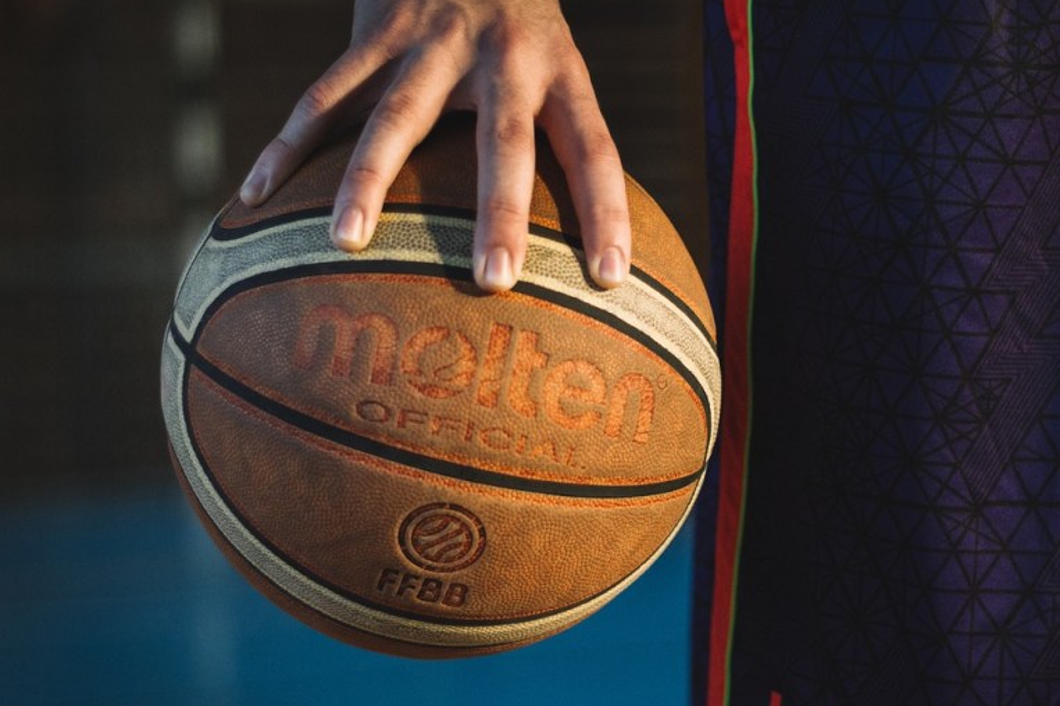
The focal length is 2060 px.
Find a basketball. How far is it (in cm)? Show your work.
Location: (436, 407)
Opposite edges: (161, 370), (711, 445)
Size in pixels = √((711 - 161)² + (445 - 370)²) = 555 px
Physical size ≈ 23.8 cm
Distance = focal length · physical size / size in pixels = 2060 · 23.8 / 555 = 88.3 cm
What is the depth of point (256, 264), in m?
0.89
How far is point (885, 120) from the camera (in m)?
0.91
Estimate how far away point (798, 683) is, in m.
0.97
